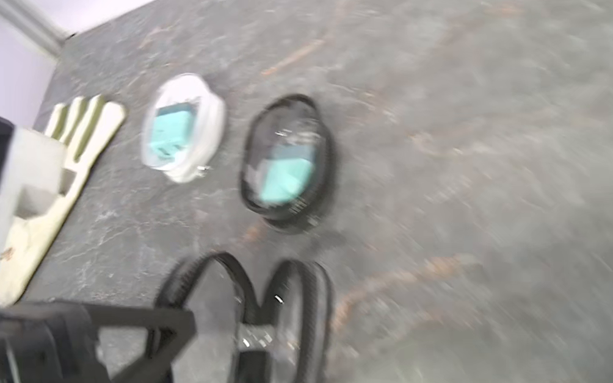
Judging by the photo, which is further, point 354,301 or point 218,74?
point 218,74

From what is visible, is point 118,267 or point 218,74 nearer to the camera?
point 118,267

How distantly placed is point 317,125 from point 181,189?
171mm

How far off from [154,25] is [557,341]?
1.962 ft

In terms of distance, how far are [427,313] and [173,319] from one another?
0.158 metres

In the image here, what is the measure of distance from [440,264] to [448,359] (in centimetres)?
6.0

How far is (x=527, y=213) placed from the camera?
0.261 metres

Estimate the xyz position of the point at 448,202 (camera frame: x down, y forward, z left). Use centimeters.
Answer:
(0.9, 29.1, -10.4)

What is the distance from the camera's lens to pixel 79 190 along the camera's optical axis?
20.21 inches

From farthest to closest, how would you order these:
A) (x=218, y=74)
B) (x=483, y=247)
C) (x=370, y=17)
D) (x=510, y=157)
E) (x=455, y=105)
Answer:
(x=218, y=74)
(x=370, y=17)
(x=455, y=105)
(x=510, y=157)
(x=483, y=247)

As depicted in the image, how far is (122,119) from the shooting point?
1.776 feet

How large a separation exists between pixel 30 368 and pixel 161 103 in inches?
13.35

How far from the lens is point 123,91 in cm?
57.5

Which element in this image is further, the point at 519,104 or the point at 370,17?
the point at 370,17

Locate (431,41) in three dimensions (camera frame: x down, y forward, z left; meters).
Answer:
(-0.118, 0.365, -0.110)

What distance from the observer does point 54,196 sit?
173 mm

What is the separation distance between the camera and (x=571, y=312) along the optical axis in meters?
0.223

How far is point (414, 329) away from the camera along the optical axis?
0.261 metres

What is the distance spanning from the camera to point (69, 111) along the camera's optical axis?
0.594m

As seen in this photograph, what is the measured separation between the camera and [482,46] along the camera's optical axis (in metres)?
0.339

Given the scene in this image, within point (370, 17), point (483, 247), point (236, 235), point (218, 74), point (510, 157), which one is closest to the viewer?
point (483, 247)

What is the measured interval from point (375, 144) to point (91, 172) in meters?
0.362

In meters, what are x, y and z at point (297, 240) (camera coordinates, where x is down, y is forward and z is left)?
(0.039, 0.337, 0.006)
